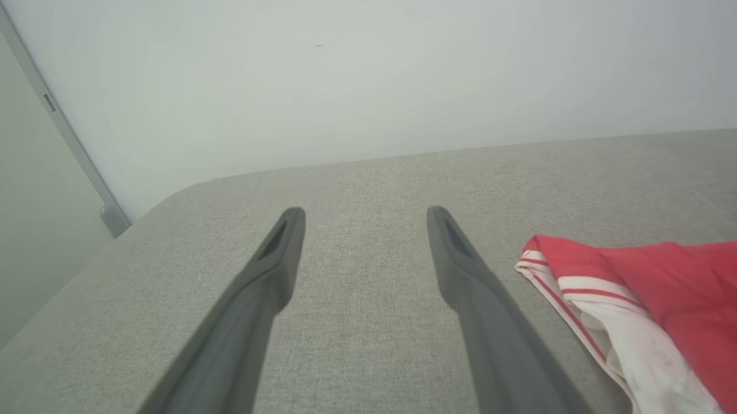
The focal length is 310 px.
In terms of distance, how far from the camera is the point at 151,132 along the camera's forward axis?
0.708m

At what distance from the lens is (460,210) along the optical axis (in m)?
0.326

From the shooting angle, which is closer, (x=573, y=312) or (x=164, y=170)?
(x=573, y=312)

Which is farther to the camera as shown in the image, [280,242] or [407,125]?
[407,125]

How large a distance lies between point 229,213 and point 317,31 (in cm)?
38.6

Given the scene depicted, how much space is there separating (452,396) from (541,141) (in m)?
0.628

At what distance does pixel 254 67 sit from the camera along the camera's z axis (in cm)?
61.3

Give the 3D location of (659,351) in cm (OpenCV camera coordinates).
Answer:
(16.1, 8.1, 16.1)

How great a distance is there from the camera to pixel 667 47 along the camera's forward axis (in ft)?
1.771

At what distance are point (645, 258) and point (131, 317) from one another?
409mm

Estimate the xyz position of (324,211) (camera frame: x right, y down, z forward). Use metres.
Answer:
(-0.051, 0.004, 0.367)

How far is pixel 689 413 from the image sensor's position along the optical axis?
0.138 metres

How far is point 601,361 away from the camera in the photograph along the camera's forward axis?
18.6cm

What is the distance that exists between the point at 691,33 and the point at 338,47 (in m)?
0.679

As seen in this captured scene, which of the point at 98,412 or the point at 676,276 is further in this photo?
the point at 98,412

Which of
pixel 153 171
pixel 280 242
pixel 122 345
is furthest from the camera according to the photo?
pixel 153 171

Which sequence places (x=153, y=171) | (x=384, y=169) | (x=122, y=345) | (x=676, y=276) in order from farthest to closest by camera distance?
(x=153, y=171), (x=384, y=169), (x=122, y=345), (x=676, y=276)

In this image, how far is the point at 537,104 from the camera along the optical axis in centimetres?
61.7

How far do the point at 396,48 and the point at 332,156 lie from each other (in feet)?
0.872

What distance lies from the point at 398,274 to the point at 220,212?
0.888 feet

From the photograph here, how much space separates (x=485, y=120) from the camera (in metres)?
0.643

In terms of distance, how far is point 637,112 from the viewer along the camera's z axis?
61.2cm

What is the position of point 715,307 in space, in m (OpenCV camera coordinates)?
(0.189, 0.055, 0.154)
